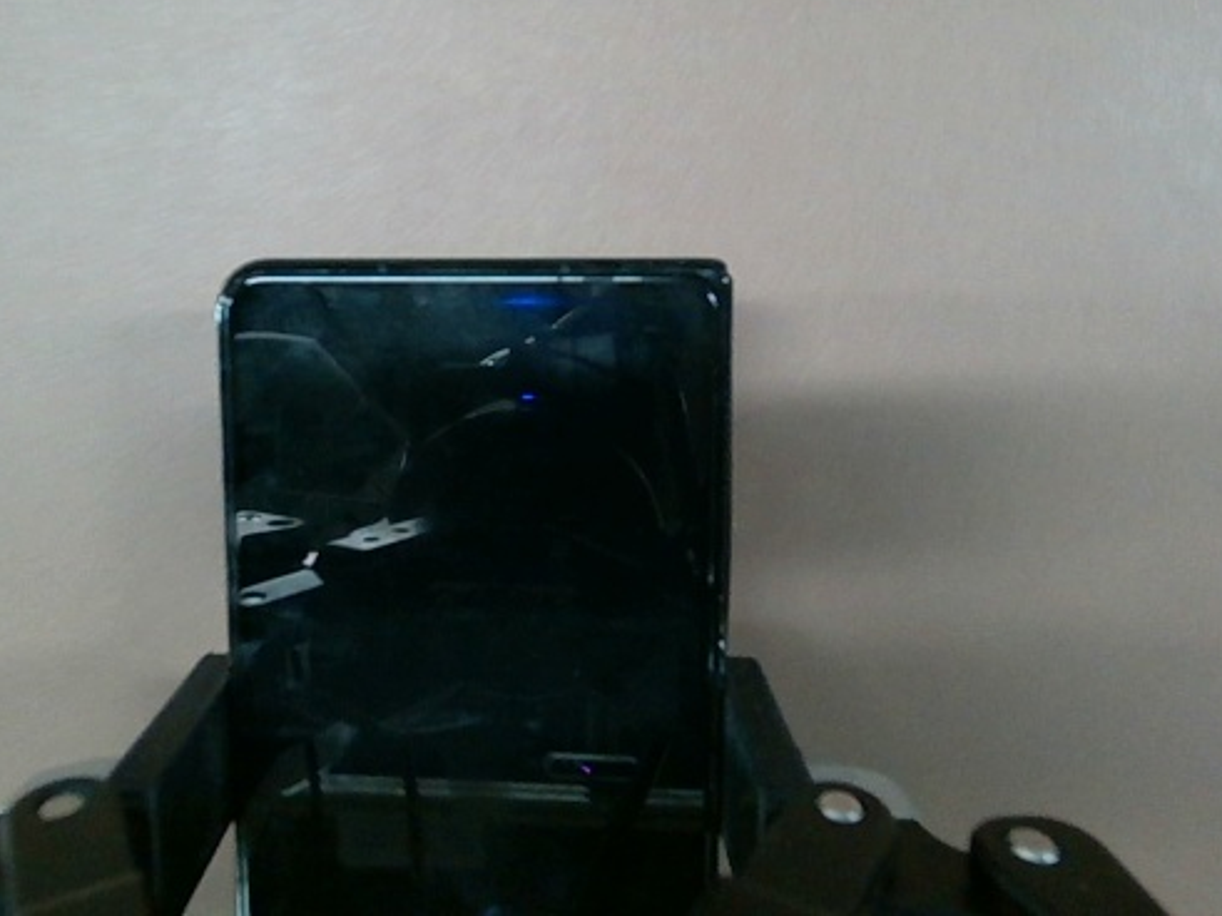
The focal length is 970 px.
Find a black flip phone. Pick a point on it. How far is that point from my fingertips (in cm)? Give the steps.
Where the fingertips would meet: pixel (479, 694), depth ~ 16.4 cm
Black flip phone: pixel (474, 449), depth ~ 13.1 cm
Forward = object depth - fingertip depth = 13.1 - 16.4 = -3.3 cm
Right of the fingertips ~ 0.1 cm
Down from the fingertips ~ -4.6 cm
Straight-line distance = sqrt(forward**2 + right**2 + down**2) = sqrt((-3.3)**2 + 0.1**2 + (-4.6)**2) = 5.7 cm
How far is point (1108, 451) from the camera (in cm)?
18.6
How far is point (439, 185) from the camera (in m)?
0.180
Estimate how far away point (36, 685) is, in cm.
18.3
